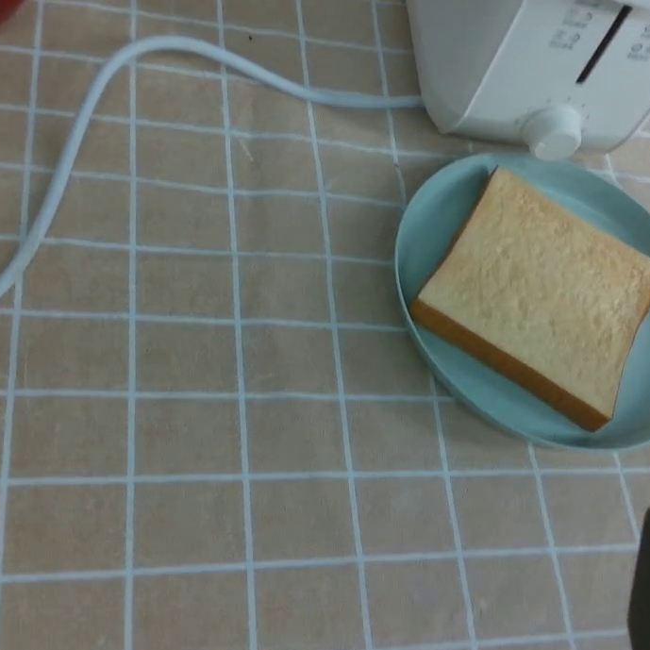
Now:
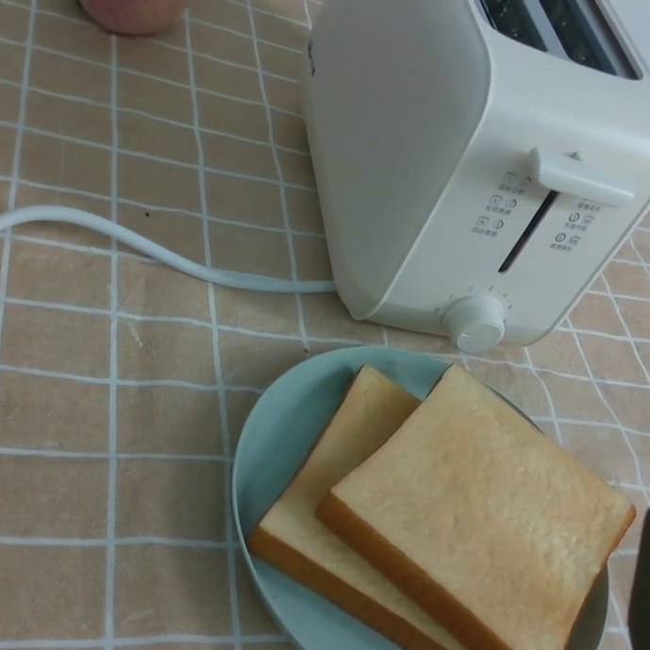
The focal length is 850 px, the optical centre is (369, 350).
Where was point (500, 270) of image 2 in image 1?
[577, 81]
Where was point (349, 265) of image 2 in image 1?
[435, 79]
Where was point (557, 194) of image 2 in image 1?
[630, 8]
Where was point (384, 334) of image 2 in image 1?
[469, 145]
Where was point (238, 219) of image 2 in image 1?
[332, 38]
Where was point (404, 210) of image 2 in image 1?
[483, 23]
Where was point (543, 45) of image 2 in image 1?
out of view
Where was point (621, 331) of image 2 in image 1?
out of view
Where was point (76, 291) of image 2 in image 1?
[194, 112]
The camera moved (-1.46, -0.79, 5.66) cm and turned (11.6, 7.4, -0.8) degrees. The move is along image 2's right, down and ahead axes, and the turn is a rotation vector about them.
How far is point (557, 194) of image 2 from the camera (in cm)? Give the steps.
Same point in image 1: (630, 8)
Lens distortion: small
Corrected for the turn = (630, 8) rotated by (-11.6, -7.4, 0.8) degrees = (506, 205)
Disparity in x = 506 − 557 = -51 px
Pixels from centre = 506 − 369 = 137 px
Depth = (focal length × move right − pixels from centre × move ahead) / disparity = (850 × (-1.46) − 137 × 5.66) / (-51) = (-1241 − 775.42) / (-51) = -2016.42 / (-51) = 39.5 cm
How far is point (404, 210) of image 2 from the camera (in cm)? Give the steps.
Same point in image 1: (483, 23)
Lens distortion: small
Corrected for the turn = (483, 23) rotated by (-11.6, -7.4, 0.8) degrees = (372, 212)
Disparity in x = 372 − 404 = -32 px
Pixels from centre = 372 − 369 = 3 px
Depth = (focal length × move right − pixels from centre × move ahead) / disparity = (850 × (-1.46) − 3 × 5.66) / (-32) = (-1241 − 16.98) / (-32) = -1257.98 / (-32) = 39.3 cm
